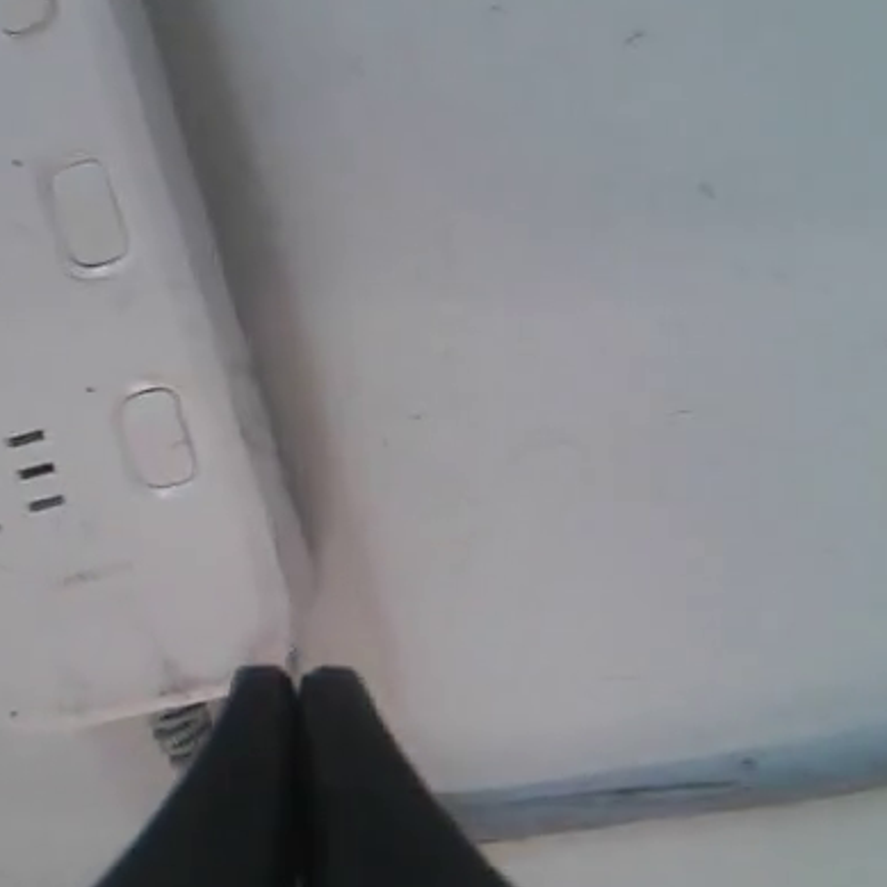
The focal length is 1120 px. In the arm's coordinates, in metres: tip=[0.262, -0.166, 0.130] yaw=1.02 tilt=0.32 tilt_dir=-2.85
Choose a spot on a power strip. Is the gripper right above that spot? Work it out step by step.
Power strip: pixel (12, 343)
Going straight down, the gripper lands at: (421, 527)
Gap right in the picture ≈ -0.074 m
Gap up in the picture ≈ 0.038 m
Picture right, in the arm's axes = (cos(yaw), sin(yaw)) = (cos(1.02), sin(1.02)) = (0.523, 0.852)
Picture up, in the arm's axes = (-sin(yaw), cos(yaw)) = (-0.852, 0.523)
Move = gap right · picture right + gap up · picture up = -0.074 · (0.523, 0.852) + 0.038 · (-0.852, 0.523) = (-0.071, -0.043) m
Goal = tip + move = (0.262, -0.166) + (-0.071, -0.043) = (0.191, -0.209) m
Distance to move = √((-0.071)² + (-0.043)²) = 0.083 m
Lined up (within 0.02 m)? 0.083 ≥ 0.02, so no
